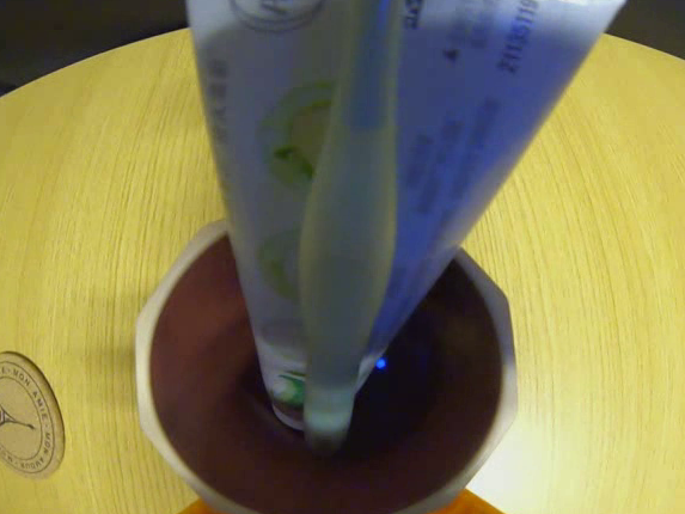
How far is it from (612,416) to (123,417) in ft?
0.804

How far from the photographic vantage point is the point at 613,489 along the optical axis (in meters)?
0.128

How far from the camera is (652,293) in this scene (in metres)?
0.162

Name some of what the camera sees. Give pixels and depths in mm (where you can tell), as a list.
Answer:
- toothpaste tube [451, 66]
- cup [236, 436]
- round coaster [20, 415]: 147 mm
- pale toothbrush [349, 197]

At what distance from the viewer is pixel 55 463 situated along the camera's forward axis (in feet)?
0.454

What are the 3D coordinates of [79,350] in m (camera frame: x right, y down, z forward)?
(-0.138, 0.054, 0.161)

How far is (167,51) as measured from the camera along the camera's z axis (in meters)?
0.228

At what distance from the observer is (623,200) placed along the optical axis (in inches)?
7.10

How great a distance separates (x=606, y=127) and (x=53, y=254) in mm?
358

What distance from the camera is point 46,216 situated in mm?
187

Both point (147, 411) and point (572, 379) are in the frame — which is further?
point (572, 379)

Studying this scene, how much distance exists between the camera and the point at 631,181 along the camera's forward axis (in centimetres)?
18.4

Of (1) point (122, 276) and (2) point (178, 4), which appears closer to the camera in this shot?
(1) point (122, 276)

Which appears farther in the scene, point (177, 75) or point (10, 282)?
point (177, 75)

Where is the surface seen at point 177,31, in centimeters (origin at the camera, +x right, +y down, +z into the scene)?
(-12.8, -20.7, 23.6)

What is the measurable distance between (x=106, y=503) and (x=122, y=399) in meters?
0.073

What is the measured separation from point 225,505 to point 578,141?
25.6cm

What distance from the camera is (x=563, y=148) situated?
0.627 feet
